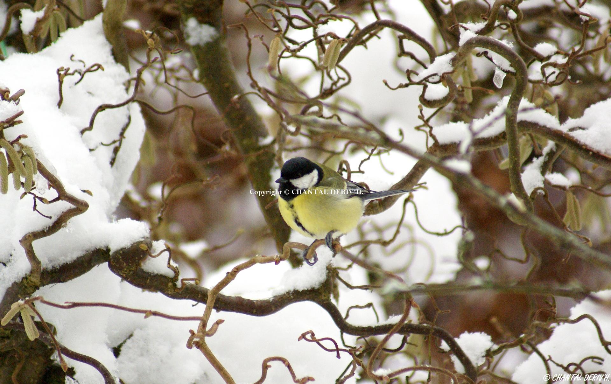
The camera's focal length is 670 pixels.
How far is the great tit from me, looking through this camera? About 58.0 centimetres
